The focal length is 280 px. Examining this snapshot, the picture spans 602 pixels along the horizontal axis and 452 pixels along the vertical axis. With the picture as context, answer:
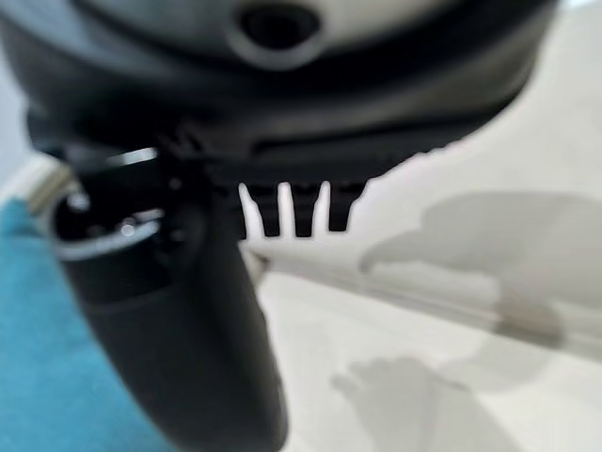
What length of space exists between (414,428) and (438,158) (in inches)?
10.08

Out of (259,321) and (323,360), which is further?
(323,360)

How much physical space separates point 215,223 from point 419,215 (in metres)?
0.231

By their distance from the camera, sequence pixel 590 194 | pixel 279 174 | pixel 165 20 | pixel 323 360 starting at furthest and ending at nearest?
pixel 323 360
pixel 590 194
pixel 279 174
pixel 165 20

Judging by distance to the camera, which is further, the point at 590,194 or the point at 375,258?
the point at 375,258

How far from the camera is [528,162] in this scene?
0.676 ft

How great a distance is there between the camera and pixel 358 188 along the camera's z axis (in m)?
0.111

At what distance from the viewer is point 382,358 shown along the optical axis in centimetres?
32.7

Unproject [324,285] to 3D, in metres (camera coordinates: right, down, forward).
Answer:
(0.040, 0.079, 0.450)

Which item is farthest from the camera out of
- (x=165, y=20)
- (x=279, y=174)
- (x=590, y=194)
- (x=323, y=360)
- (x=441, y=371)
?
(x=323, y=360)

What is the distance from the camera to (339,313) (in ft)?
1.337

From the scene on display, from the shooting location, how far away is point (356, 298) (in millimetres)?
398

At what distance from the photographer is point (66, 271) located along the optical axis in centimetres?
5.6

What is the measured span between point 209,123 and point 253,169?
16 millimetres

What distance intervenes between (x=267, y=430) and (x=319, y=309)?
1.164ft

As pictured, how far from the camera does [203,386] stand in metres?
0.075

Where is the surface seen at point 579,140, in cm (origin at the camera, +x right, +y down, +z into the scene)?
(18.5, -6.3, 18.6)

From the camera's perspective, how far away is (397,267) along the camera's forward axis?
30.9 centimetres

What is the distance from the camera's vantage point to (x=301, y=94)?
0.158 feet

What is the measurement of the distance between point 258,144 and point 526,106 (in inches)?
10.62

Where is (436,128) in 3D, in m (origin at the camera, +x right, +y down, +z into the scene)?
(0.029, -0.023, 0.060)

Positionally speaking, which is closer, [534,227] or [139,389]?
[139,389]

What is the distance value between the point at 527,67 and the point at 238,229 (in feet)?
0.279
